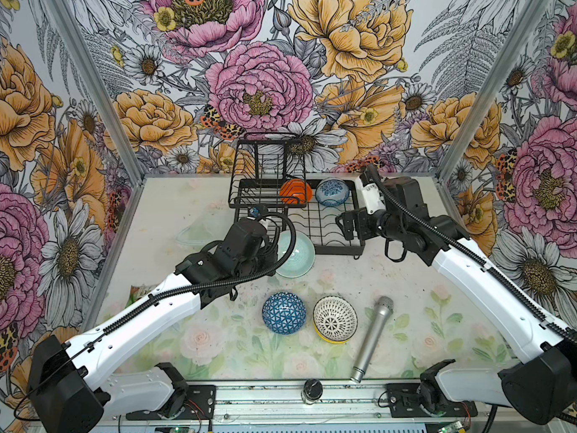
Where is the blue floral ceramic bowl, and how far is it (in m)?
(333, 192), 1.154 m
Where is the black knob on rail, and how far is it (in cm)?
(312, 388), 68.6 cm
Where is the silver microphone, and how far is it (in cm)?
(384, 305), 86.3 cm
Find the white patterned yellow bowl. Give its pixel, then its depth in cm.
(335, 318), 85.1 cm
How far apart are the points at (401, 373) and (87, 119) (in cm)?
111.5
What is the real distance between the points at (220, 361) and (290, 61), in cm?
84.9
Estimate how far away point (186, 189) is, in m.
1.210
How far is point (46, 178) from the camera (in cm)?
78.4
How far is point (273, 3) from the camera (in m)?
0.827
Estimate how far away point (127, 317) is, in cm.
45.6
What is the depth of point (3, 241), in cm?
65.9
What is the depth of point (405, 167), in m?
1.265
